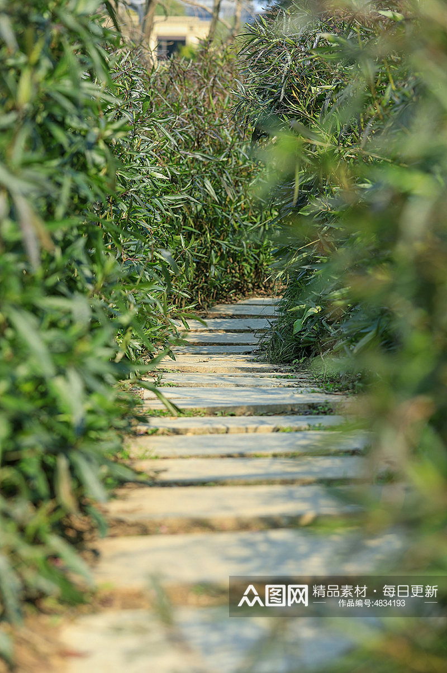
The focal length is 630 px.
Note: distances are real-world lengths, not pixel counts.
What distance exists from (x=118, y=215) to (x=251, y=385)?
100cm

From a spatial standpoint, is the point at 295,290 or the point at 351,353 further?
the point at 295,290

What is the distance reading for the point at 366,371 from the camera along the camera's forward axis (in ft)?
8.64

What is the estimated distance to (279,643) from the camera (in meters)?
1.15

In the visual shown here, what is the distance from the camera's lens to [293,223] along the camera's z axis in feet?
12.3

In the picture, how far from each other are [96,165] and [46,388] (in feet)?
2.44

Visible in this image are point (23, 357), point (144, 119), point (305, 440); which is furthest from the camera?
point (144, 119)

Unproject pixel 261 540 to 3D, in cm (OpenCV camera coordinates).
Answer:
(9, 48, 147)

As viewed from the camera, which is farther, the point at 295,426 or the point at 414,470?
the point at 295,426

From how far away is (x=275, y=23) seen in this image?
12.2 ft

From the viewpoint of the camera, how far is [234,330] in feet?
15.5

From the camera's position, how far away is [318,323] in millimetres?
3334

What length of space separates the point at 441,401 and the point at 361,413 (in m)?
0.15

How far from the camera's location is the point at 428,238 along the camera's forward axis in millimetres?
1244

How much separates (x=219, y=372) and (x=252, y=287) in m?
3.01

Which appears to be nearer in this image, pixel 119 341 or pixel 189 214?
pixel 119 341

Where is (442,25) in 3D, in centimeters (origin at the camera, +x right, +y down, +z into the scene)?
(45, -64, 131)

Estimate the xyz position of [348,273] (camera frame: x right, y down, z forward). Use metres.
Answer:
(0.46, -0.23, 2.31)

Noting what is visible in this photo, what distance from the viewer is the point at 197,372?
3354mm

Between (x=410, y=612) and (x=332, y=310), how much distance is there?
194 centimetres

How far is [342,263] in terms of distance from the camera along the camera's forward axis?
187cm

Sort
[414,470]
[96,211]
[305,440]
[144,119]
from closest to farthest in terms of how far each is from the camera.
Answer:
[414,470] < [305,440] < [96,211] < [144,119]

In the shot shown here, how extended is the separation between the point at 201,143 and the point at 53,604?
445 centimetres
